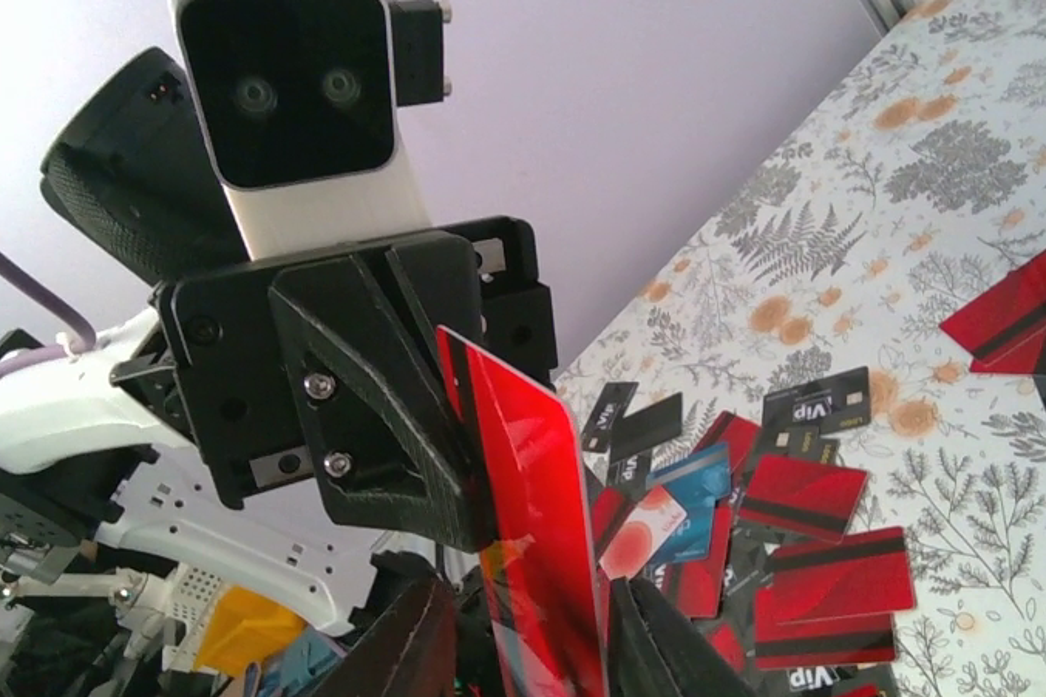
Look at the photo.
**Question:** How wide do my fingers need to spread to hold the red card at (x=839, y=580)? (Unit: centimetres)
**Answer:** 4.4 centimetres

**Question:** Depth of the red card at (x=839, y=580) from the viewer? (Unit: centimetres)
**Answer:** 41.3 centimetres

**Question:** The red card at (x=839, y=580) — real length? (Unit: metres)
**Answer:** 0.084 metres

